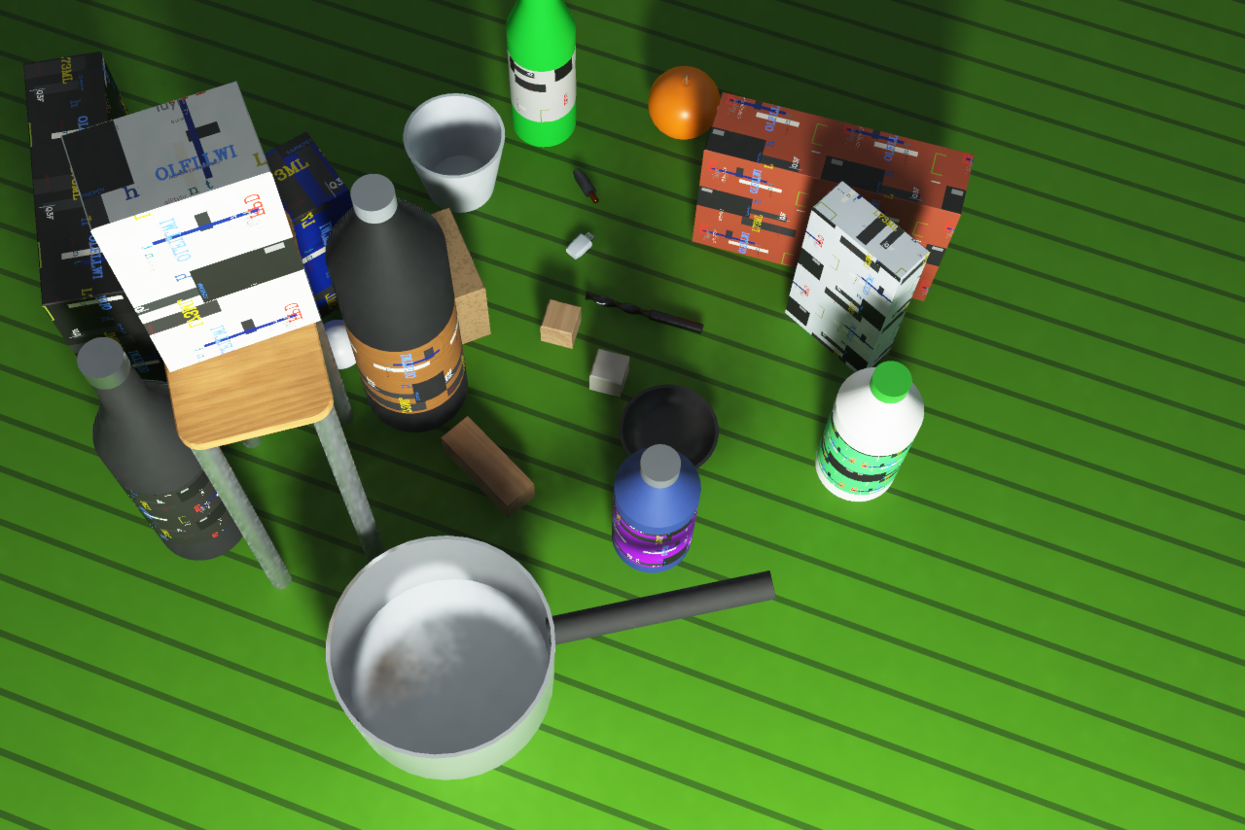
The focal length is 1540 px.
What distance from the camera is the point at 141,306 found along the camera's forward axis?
2.964ft

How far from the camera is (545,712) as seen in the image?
3.965 ft

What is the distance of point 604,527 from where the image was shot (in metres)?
1.283

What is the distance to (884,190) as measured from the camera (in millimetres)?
1251

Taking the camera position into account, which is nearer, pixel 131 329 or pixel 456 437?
pixel 131 329

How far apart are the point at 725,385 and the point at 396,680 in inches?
14.85

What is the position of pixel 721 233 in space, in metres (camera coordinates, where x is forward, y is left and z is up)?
(1.371, -0.088, 0.162)

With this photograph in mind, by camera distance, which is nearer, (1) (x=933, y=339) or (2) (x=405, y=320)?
(2) (x=405, y=320)

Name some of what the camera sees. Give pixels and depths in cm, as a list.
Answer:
- cup (455, 149): 141.6 cm

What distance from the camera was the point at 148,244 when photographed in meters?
0.853

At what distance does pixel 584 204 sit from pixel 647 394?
20.7 cm

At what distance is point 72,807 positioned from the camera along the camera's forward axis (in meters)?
1.180

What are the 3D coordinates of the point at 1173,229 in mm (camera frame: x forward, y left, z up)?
(1415, -507, 170)

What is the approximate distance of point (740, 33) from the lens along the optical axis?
4.900 feet

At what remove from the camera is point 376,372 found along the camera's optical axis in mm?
1216

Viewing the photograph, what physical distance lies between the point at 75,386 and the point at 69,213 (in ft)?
0.939

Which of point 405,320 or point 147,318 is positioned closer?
point 147,318

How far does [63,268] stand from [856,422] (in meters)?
0.589
